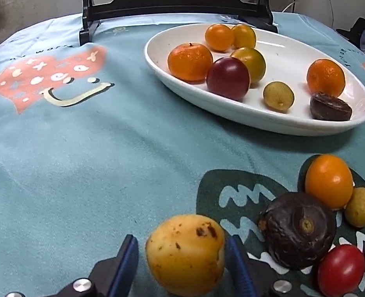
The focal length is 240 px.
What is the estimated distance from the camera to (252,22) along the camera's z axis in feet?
1.504

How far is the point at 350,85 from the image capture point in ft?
0.768

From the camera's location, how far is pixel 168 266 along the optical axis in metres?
0.089

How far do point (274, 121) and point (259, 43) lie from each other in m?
0.229

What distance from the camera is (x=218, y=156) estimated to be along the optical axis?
0.164m

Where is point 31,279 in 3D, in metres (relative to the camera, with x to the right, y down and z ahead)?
(-0.082, 0.068, 0.096)

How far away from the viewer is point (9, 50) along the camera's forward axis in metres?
0.350

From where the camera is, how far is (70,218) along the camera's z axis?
0.412 ft

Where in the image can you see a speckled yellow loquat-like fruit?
[185,255]

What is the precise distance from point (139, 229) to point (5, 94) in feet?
0.765

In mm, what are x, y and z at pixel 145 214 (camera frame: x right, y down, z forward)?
(-21, 37, 132)

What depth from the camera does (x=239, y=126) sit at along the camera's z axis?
188mm

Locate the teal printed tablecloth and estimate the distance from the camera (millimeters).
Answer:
(25, 185), 139 millimeters

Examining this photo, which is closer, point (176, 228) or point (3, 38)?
point (176, 228)

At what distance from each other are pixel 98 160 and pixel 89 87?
10.8 centimetres

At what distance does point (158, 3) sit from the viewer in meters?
0.392

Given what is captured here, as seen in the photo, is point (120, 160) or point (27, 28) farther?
point (27, 28)

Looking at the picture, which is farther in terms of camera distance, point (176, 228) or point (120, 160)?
point (120, 160)
